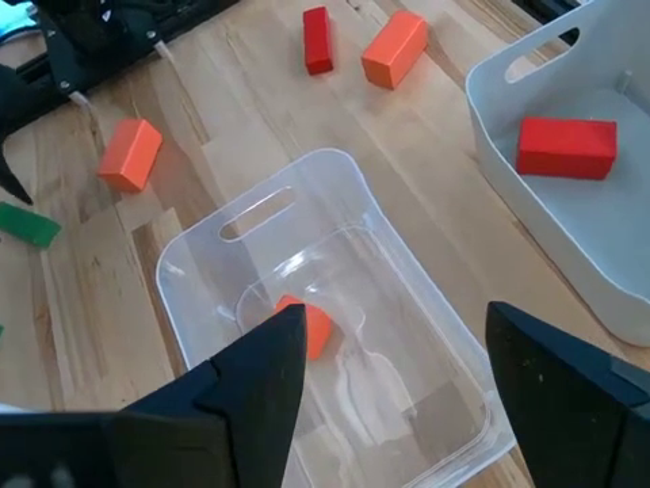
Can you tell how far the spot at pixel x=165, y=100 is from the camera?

18.3in

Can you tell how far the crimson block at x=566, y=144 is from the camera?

11.0in

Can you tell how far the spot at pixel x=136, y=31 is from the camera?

19.3in

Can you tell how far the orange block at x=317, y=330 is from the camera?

11.5in

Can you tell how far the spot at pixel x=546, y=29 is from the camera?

10.5in

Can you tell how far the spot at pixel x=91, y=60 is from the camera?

19.4in

